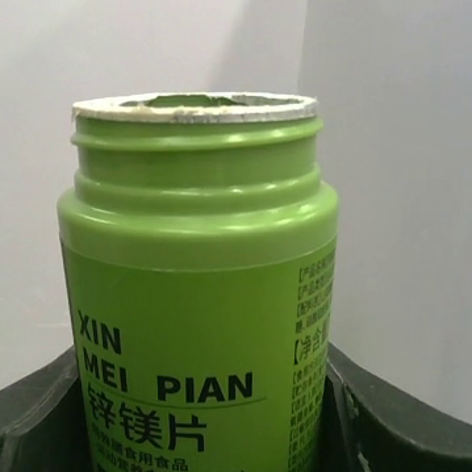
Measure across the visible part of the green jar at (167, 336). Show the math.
Actual span ~ 4.3 cm
Endpoints: (74, 336), (326, 336)
Apparent span = 326 - 74 = 252 px
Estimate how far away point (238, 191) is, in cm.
7.2
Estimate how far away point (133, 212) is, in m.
0.073
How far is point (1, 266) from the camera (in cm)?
65.8
